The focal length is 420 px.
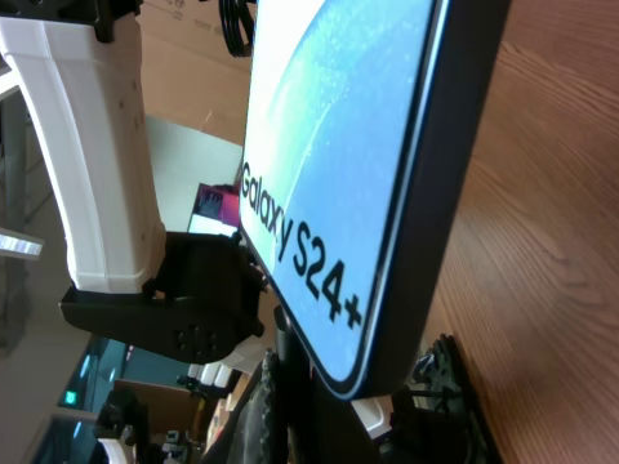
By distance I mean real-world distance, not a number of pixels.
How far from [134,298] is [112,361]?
440.5cm

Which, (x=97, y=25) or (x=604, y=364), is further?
(x=604, y=364)

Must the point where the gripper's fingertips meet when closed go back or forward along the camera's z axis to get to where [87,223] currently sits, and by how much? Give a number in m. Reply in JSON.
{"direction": "forward", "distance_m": 0.177}

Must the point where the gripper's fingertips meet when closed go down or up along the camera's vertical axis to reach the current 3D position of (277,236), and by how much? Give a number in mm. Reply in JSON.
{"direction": "up", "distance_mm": 34}

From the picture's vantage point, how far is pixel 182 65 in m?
0.800

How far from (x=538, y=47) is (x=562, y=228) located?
12.34 inches

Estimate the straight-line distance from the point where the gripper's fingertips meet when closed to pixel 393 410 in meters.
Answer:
0.380

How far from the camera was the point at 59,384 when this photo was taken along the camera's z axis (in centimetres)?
384.3

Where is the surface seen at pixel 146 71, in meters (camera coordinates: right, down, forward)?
(-0.314, -0.309, 0.800)

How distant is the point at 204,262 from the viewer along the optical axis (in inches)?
13.05

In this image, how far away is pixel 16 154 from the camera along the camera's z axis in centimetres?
344.5

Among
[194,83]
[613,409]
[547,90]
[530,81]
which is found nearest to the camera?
[613,409]

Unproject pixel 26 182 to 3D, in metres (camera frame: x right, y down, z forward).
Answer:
(-2.480, -0.435, 3.627)

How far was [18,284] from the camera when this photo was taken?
153.38 inches

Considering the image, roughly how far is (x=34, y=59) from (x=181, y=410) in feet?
11.744

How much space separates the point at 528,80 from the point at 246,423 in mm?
701

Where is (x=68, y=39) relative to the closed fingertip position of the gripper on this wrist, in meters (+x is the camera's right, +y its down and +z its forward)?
(-0.121, -0.132, 0.114)

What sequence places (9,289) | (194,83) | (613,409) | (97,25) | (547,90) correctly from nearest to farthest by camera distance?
(97,25), (613,409), (547,90), (194,83), (9,289)

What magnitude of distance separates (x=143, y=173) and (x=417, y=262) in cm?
26.2

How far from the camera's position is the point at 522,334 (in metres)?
0.491

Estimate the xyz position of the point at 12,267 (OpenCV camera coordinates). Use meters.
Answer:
(-2.715, 0.324, 3.781)

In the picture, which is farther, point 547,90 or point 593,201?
point 547,90

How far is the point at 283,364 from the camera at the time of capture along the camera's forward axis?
86 mm

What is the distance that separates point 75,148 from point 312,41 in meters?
0.223

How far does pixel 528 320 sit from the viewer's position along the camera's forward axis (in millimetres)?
489

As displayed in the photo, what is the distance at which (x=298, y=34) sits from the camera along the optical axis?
0.243 ft

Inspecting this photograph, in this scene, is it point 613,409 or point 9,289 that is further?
point 9,289
